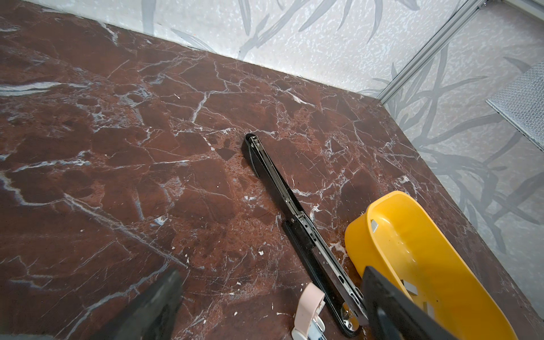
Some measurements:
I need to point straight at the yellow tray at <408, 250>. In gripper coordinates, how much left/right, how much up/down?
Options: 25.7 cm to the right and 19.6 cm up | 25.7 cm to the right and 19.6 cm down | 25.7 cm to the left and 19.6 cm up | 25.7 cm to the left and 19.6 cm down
25.7 cm to the right and 19.6 cm down

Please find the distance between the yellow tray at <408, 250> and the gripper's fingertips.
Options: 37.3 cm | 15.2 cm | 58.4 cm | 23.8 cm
37.3 cm

